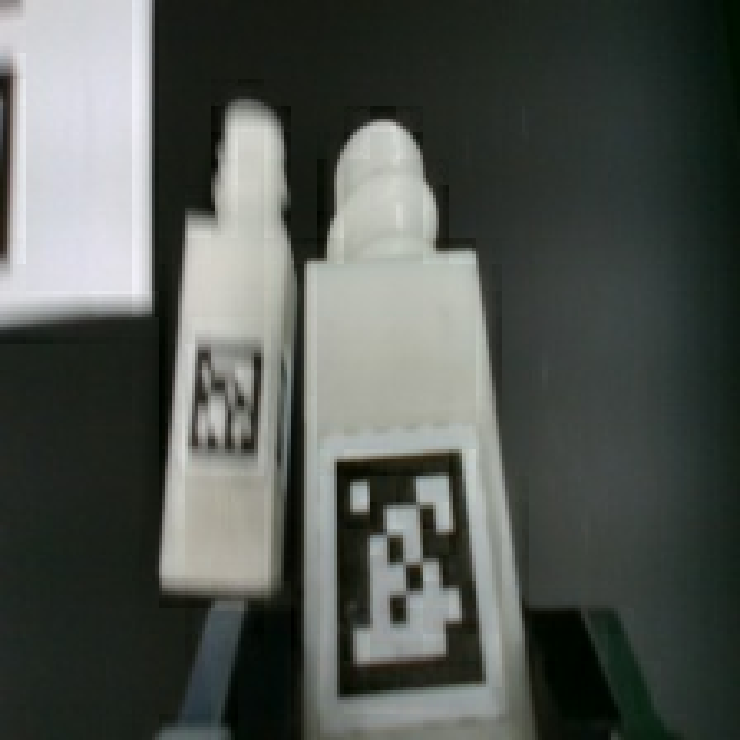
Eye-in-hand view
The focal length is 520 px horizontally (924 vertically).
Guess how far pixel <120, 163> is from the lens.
~19.3 cm
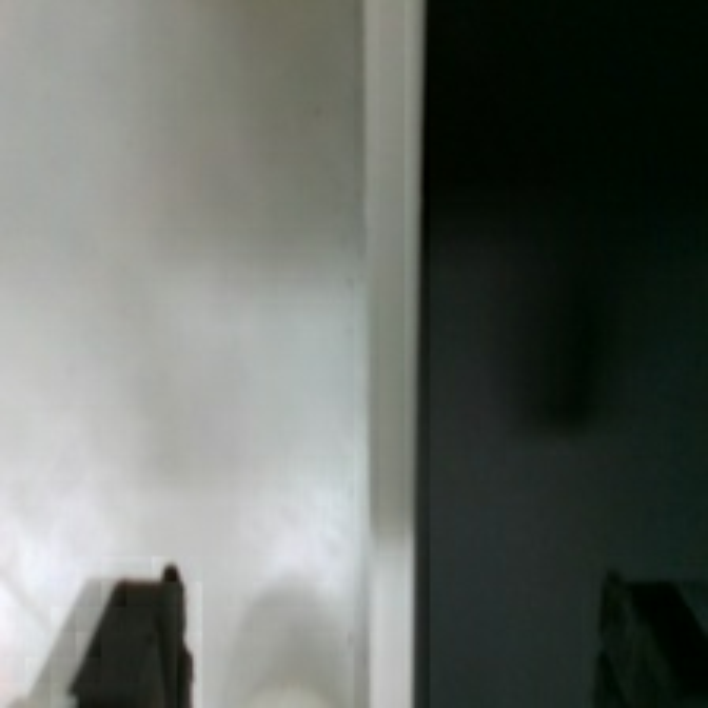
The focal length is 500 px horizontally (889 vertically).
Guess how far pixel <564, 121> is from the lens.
~9.0 cm
